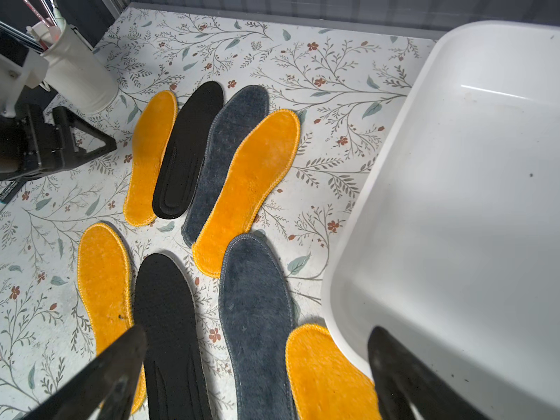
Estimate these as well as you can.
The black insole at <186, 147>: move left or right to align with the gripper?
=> right
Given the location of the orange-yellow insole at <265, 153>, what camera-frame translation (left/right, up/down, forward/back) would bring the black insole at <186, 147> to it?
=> right: 4.8 in / down: 0.7 in / back: 1.7 in
